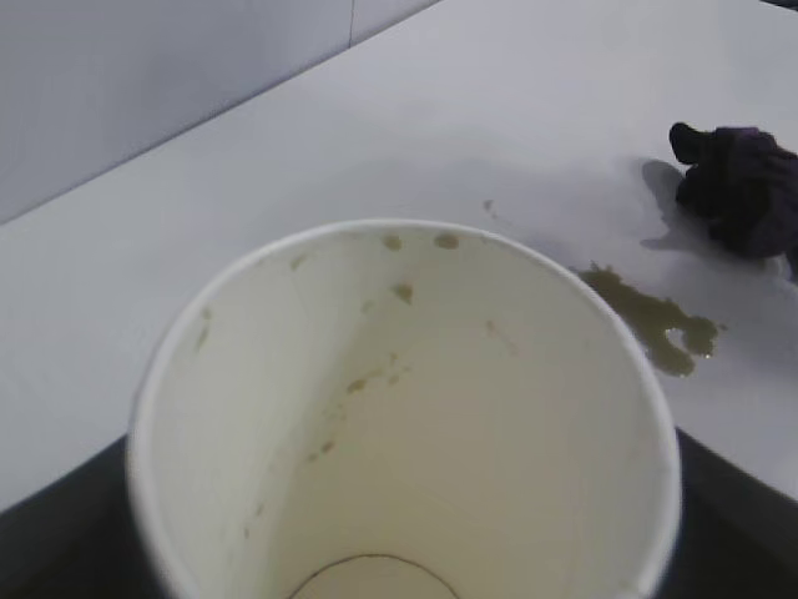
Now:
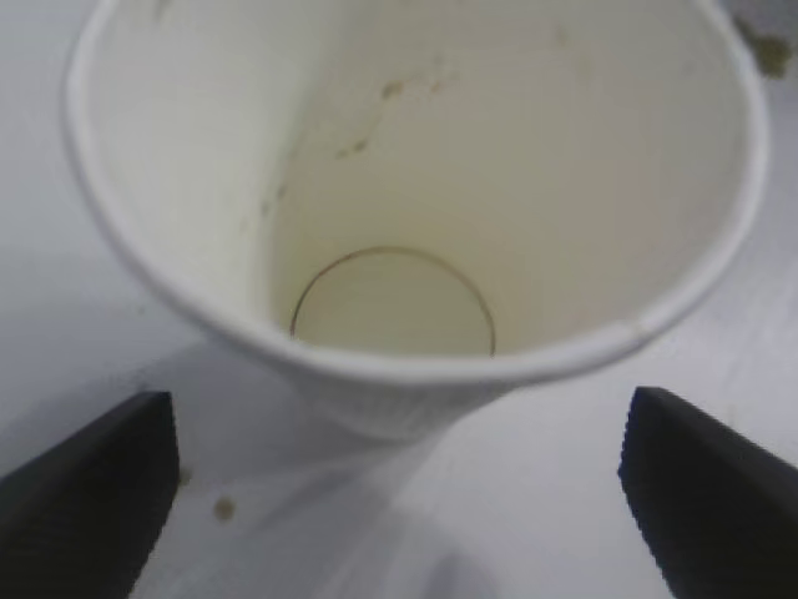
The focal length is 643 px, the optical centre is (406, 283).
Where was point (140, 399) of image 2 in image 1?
on the gripper
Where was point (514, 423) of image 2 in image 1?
out of view
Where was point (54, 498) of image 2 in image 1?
on the gripper
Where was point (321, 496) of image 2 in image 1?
out of view
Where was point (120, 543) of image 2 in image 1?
on the gripper
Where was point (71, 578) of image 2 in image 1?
on the gripper
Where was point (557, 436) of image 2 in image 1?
out of view
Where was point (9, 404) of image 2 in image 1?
out of view
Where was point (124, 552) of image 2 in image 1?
on the gripper
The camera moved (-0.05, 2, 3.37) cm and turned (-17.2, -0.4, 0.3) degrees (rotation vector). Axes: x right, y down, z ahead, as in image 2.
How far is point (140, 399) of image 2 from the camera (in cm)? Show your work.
In image 1: it moves with the camera, so can't triangulate
Depth by eye ≈ 11.3 cm
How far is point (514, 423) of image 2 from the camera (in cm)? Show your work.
In image 1: out of view, so can't triangulate
Depth by eye ≈ 20.5 cm
